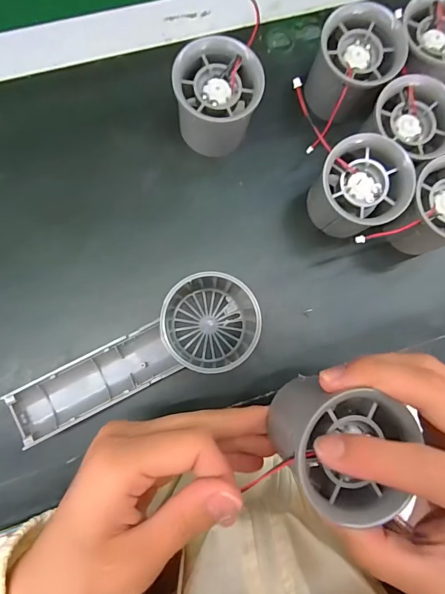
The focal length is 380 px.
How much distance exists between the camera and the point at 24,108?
0.275m

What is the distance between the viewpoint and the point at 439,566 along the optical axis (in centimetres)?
15.4

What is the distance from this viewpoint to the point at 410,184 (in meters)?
0.235

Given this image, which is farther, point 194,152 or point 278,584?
point 194,152

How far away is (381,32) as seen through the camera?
249 mm

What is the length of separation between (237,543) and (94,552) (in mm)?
125

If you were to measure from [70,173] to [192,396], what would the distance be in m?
0.185

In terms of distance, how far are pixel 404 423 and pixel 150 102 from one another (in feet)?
0.885

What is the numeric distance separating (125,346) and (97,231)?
0.298ft

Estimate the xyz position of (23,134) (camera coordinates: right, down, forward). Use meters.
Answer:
(-0.144, -0.118, 0.271)

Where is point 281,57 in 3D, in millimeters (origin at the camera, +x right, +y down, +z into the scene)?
(46, -187, 292)

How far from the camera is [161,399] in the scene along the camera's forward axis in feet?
0.877

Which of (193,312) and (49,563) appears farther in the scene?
(193,312)

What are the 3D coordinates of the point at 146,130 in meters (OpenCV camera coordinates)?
(-0.058, -0.125, 0.282)

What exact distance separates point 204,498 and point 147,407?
115 millimetres

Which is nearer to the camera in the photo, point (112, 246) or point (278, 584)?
point (278, 584)

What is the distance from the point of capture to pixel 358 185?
0.796 ft

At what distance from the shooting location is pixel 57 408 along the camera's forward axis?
0.235m

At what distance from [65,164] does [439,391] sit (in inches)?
10.64

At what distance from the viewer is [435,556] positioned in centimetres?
15.5

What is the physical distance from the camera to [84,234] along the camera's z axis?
0.270 meters

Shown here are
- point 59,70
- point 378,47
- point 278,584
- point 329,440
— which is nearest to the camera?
point 329,440

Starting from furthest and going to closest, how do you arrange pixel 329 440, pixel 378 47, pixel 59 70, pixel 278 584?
pixel 59 70
pixel 378 47
pixel 278 584
pixel 329 440
